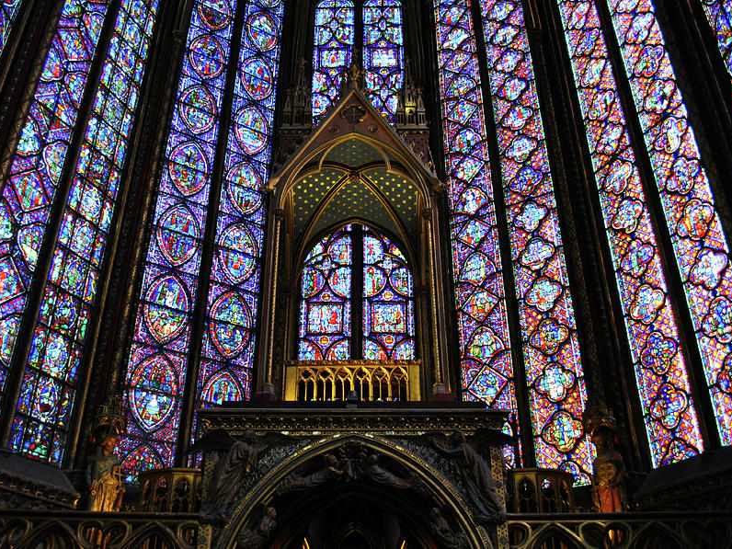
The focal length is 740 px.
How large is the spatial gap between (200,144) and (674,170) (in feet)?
25.4

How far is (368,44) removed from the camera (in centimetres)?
1526

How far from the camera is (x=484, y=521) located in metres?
6.81

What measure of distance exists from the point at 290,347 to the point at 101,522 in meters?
4.80

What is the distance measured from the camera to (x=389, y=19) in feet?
50.9

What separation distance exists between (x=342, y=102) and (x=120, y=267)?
406 cm

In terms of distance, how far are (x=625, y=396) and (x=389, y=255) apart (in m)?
4.88

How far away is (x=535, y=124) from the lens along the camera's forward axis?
12877 mm

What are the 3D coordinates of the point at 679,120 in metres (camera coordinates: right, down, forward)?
(4.01, -1.97, 9.61)

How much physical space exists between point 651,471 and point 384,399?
129 inches

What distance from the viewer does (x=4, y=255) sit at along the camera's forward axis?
9.18m

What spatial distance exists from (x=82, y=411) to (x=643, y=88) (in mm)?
8891

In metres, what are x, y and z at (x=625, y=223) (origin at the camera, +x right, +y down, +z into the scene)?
(3.61, -0.72, 10.40)

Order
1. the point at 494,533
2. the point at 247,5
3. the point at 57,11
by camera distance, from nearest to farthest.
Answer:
the point at 494,533
the point at 57,11
the point at 247,5

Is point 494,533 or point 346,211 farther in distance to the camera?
point 346,211

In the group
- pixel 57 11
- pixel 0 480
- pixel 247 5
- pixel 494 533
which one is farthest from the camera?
pixel 247 5

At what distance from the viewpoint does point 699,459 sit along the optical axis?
26.7 ft

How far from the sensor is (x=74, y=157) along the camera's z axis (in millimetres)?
10585

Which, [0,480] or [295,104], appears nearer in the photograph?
[0,480]

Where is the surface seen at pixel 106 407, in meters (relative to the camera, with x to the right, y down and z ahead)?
(-3.35, 1.72, 9.51)

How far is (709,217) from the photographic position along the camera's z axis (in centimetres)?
873

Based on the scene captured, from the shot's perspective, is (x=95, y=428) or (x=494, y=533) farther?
(x=95, y=428)

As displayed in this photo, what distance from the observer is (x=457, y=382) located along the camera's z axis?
1148 cm
